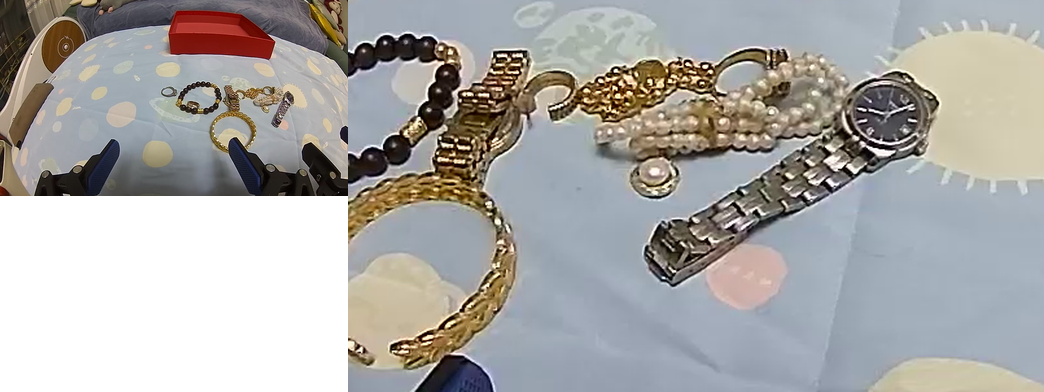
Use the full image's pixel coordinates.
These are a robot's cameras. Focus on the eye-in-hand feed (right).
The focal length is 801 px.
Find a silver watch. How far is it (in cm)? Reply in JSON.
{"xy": [796, 170], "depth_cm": 20.9}
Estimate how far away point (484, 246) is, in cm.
19.3
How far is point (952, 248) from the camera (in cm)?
19.4
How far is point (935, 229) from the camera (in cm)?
19.8
